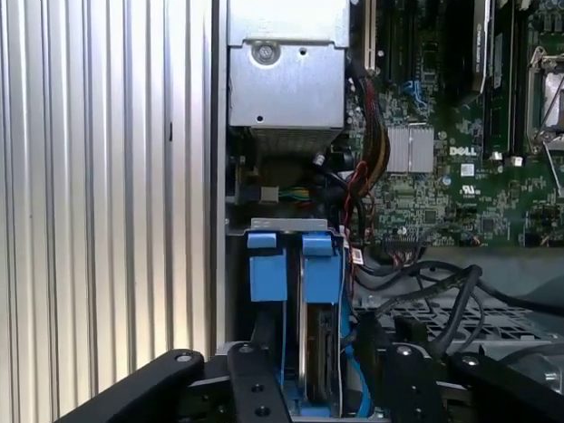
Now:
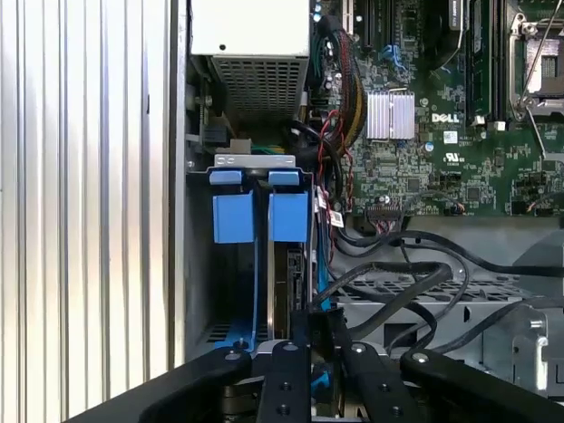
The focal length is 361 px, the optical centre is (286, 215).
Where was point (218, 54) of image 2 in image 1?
[256, 125]
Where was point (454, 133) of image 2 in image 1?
[471, 166]
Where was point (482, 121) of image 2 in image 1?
[500, 157]
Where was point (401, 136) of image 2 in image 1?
[419, 169]
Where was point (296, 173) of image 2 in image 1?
[329, 239]
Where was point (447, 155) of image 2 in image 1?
[463, 187]
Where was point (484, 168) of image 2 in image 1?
[499, 200]
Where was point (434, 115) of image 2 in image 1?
[452, 148]
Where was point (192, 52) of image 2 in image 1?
[231, 123]
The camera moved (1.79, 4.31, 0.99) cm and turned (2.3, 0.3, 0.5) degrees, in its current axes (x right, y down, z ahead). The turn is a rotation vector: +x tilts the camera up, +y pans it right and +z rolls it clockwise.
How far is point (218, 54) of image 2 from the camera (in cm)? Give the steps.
In image 1: (256, 125)
Lens distortion: small
With the camera's turn undone = (256, 125) rotated by (-2.3, -0.3, -0.5) degrees = (254, 140)
Shift in y = 140 - 54 = 86 px
Pixels from centre = 140 - 215 = -75 px
Depth = (focal length * move down - pixels from centre * move ahead) / shift = (361 * 4.31 - (-75) * 0.99) / 86 = (1555.91 - (-74.25)) / 86 = 1630.16 / 86 = 19.0 cm
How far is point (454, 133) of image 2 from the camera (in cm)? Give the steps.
In image 1: (471, 166)
Lens distortion: small
With the camera's turn undone = (471, 166) rotated by (-2.3, -0.3, -0.5) degrees = (467, 179)
Shift in y = 179 - 133 = 46 px
Pixels from centre = 179 - 215 = -36 px
Depth = (focal length * move down - pixels from centre * move ahead) / shift = (361 * 4.31 - (-36) * 0.99) / 46 = (1555.91 - (-35.64)) / 46 = 1591.55 / 46 = 34.6 cm
